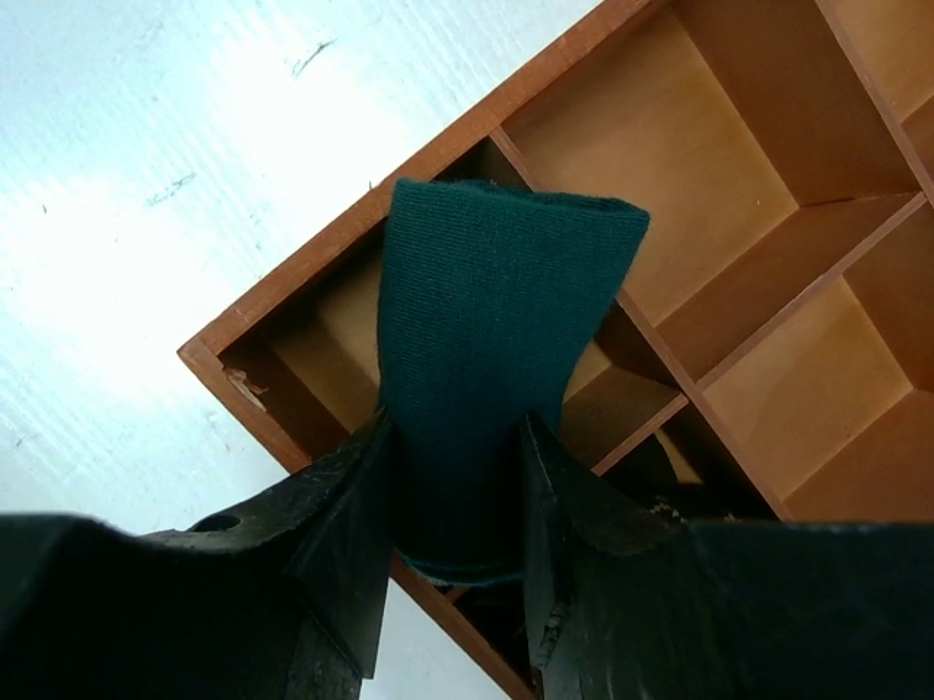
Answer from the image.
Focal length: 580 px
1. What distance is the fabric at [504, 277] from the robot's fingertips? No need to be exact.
Looks like 5 cm.
